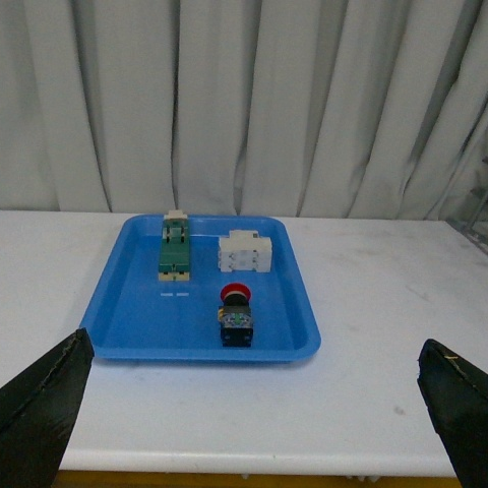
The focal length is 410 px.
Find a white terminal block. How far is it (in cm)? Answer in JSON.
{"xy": [245, 251], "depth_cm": 58.3}
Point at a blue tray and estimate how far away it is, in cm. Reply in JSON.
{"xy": [143, 317], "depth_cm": 50.9}
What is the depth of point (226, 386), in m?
0.420
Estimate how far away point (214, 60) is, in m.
0.593
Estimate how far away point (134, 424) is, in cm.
38.0
